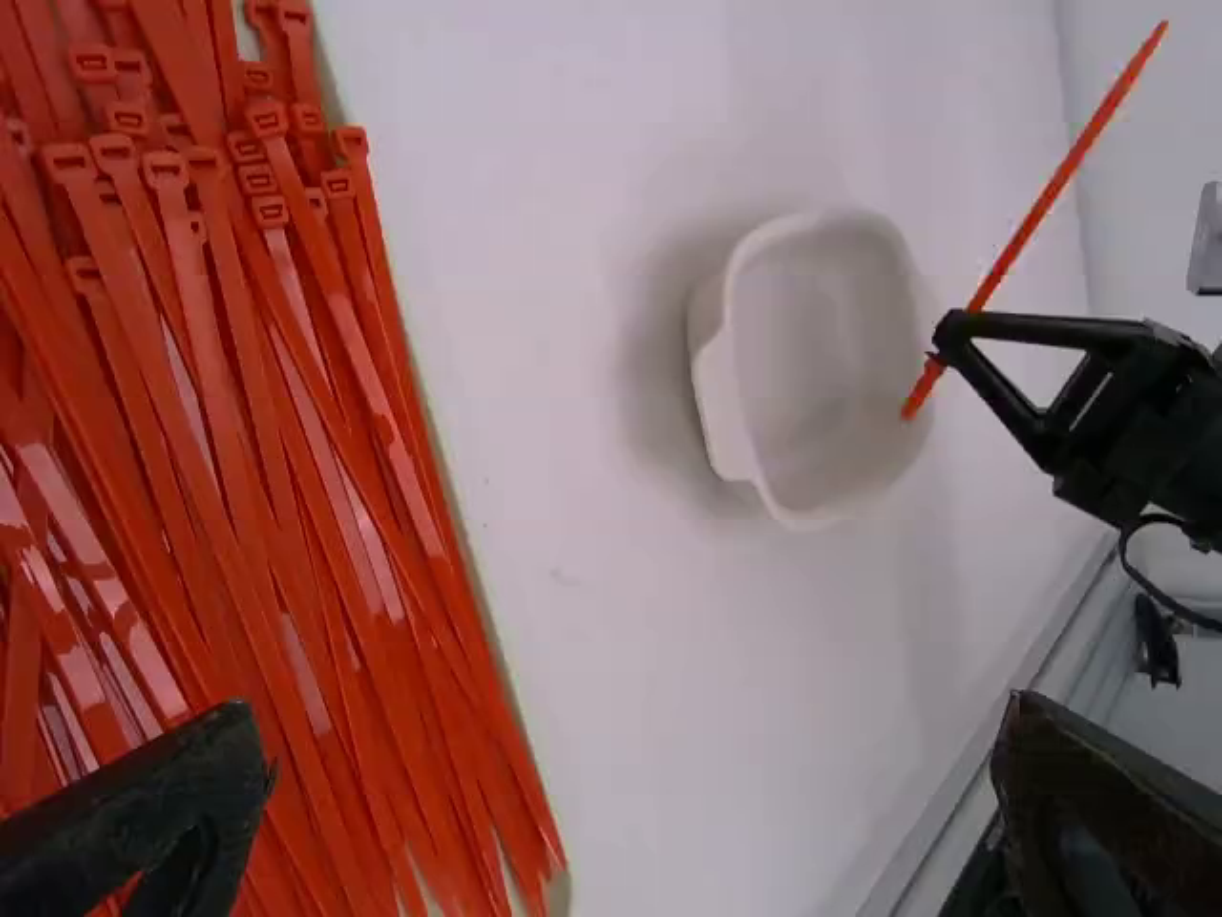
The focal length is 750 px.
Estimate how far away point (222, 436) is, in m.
0.198
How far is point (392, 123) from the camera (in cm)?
24.8
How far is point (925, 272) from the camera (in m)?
0.537
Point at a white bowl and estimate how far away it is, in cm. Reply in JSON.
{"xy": [804, 339], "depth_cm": 41.8}
